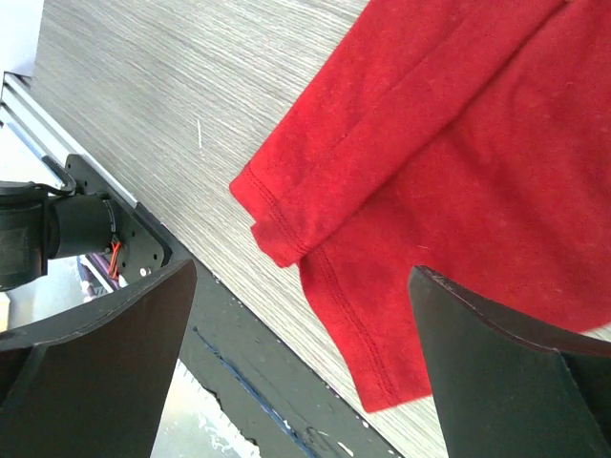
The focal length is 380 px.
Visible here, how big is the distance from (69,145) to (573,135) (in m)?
0.496

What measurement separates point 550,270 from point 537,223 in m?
0.025

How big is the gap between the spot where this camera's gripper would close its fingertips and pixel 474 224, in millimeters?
113

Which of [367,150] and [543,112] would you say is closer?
[543,112]

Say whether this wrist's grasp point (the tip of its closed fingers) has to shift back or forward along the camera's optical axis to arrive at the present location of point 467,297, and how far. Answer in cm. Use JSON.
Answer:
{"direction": "back", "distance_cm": 4.5}

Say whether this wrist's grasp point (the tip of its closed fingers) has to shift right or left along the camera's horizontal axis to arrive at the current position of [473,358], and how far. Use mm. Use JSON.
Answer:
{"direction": "right", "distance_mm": 44}

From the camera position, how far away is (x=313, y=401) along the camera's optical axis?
28.7 centimetres

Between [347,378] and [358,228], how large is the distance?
0.111m

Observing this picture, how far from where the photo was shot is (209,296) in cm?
33.9

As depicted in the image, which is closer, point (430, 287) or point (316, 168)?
point (430, 287)

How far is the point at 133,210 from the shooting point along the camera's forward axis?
15.03 inches

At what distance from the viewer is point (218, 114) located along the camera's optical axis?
0.310 m

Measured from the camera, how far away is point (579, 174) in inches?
7.00

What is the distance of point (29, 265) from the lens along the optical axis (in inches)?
12.23

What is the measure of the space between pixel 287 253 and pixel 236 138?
0.349ft

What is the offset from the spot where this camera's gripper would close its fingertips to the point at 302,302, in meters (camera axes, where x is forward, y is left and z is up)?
(0.134, 0.001, -0.038)

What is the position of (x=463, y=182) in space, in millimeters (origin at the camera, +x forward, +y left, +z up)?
(206, -87, 25)

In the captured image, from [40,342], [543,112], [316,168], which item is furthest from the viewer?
[316,168]

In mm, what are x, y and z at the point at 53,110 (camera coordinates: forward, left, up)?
(458, 313, 147)

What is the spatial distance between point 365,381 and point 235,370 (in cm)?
13.0

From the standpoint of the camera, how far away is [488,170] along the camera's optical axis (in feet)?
0.652

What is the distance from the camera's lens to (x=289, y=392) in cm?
29.9

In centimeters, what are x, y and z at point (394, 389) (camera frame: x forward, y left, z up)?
(24.4, -5.8, -10.6)

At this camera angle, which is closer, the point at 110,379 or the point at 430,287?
the point at 110,379

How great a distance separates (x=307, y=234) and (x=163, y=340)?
15.5 cm

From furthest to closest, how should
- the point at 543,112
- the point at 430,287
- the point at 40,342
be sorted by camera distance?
the point at 543,112 > the point at 430,287 > the point at 40,342

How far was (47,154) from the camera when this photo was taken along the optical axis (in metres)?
0.474
